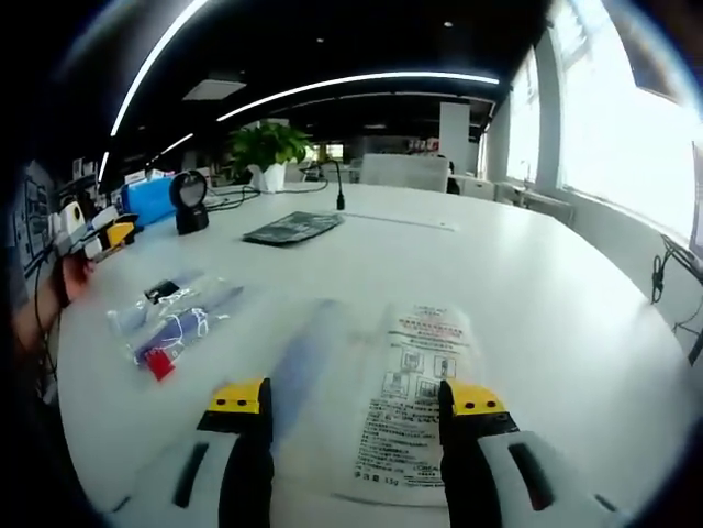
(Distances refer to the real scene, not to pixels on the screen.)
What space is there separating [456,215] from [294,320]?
0.49 m

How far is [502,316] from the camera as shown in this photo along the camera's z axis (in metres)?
0.18

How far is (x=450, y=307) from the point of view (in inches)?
7.71

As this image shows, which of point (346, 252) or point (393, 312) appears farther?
point (346, 252)

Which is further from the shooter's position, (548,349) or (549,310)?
(549,310)

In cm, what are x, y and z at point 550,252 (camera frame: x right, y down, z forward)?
(35.2, -3.6, 33.8)

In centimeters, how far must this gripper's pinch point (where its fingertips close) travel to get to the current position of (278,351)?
7.3

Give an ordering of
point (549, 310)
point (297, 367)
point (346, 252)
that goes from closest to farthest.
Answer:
1. point (297, 367)
2. point (549, 310)
3. point (346, 252)

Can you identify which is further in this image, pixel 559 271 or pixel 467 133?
pixel 467 133

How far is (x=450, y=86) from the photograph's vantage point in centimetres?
328.5

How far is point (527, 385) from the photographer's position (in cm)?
11.4

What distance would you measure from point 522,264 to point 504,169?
410.1cm

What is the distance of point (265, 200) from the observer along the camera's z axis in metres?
0.67

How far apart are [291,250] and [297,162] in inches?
29.52

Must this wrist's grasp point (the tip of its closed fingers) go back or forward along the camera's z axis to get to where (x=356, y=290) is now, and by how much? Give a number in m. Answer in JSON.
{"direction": "forward", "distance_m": 0.091}

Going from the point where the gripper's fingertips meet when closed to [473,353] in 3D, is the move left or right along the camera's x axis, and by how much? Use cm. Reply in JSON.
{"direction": "right", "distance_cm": 6.6}

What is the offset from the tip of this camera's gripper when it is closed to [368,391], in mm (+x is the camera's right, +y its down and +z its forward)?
(-10, 13, -7)

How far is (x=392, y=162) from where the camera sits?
3.541ft

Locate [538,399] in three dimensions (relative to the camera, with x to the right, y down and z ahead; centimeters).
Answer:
(11.2, 8.3, 10.2)

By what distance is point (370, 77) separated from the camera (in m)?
3.03

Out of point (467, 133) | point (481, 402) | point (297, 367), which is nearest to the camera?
point (481, 402)

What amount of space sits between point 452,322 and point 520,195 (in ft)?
5.56

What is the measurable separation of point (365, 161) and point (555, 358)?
1211 millimetres

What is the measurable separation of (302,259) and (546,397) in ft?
0.93

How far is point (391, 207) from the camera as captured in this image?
0.57 meters

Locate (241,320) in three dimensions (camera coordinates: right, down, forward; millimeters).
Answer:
(-103, 41, 170)

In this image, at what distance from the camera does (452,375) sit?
12.8 centimetres
